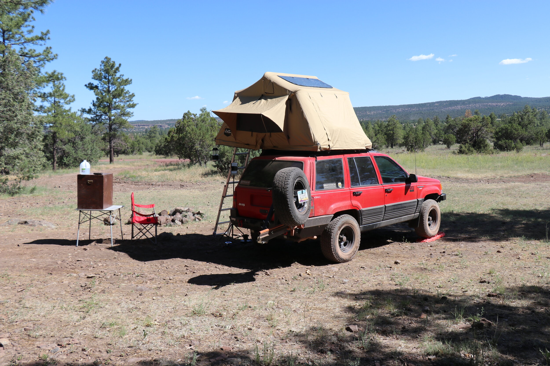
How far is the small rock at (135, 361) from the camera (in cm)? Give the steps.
Opposite edges: (126, 363), (145, 357)
Actual size: about 17.4 cm
Size in the image = sqrt((145 - 126)^2 + (363 - 357)^2) = 20 px
Focal length: about 390 px
Distance = focal length * actual size / size in the image = 390 * 17.4 / 20 = 339.3 cm
